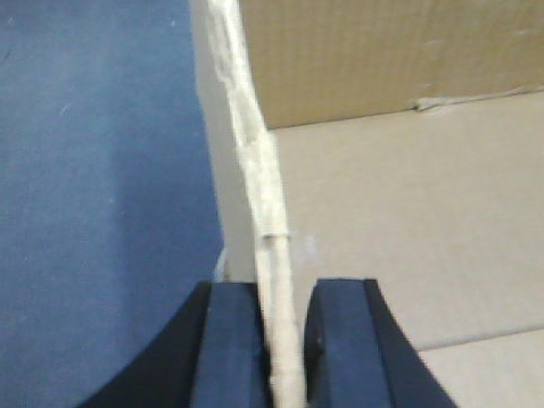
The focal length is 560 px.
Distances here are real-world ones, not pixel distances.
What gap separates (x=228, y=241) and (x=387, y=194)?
20.3 cm

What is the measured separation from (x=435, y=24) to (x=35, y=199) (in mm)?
446

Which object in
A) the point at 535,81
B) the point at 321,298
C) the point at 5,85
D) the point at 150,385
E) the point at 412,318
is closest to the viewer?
the point at 150,385

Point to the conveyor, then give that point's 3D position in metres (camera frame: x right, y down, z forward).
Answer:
[60,135], at (-0.239, -0.077, 0.636)

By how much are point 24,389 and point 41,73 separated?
39.2 centimetres

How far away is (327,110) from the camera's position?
1.139ft

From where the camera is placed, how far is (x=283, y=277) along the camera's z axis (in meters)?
0.10

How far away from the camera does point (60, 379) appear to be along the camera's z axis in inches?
18.89

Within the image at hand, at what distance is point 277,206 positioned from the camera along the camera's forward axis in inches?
3.93

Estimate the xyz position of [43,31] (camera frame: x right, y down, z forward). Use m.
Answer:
(-0.305, -0.231, 0.740)

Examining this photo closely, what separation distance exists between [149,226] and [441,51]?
35.0 cm

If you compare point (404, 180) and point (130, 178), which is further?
point (130, 178)

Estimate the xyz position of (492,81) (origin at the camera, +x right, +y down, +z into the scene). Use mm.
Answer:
(139, -78, 351)

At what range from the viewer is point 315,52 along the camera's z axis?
0.30 m

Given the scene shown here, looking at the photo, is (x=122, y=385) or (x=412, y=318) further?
(x=412, y=318)

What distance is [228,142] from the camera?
0.377 feet

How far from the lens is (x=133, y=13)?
30.27 inches

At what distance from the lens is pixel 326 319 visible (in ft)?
0.29
